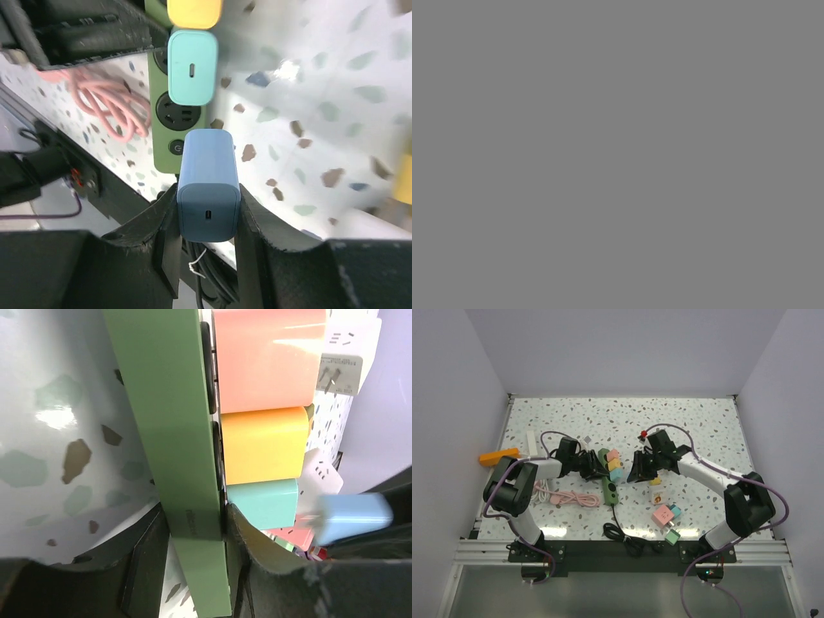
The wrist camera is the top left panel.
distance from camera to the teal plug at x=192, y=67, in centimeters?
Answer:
15
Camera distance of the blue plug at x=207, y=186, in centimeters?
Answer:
11
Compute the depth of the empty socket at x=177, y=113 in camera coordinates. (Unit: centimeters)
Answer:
21
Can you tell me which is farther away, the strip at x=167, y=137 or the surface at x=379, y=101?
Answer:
strip at x=167, y=137
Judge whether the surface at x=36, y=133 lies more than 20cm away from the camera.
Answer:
Yes.
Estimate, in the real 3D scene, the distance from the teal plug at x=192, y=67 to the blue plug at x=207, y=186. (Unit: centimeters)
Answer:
7
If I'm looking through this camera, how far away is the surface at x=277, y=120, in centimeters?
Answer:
20
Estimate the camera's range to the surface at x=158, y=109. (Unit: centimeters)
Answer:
20
